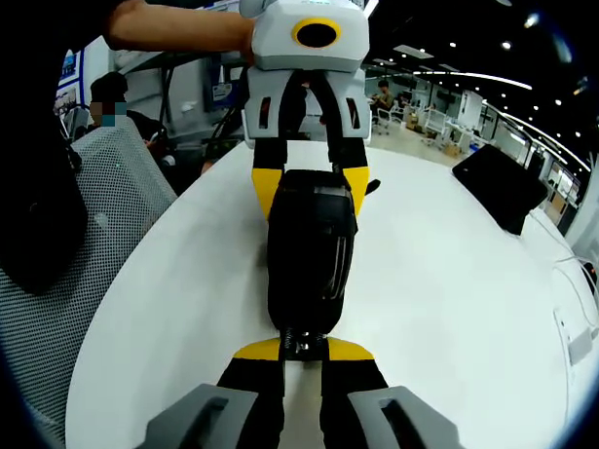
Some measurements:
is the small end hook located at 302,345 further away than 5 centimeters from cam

yes

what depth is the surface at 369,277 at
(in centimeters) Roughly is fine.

17

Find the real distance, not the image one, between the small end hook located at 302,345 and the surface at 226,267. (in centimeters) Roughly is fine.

10

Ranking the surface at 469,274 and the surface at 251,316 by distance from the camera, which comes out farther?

surface at 469,274

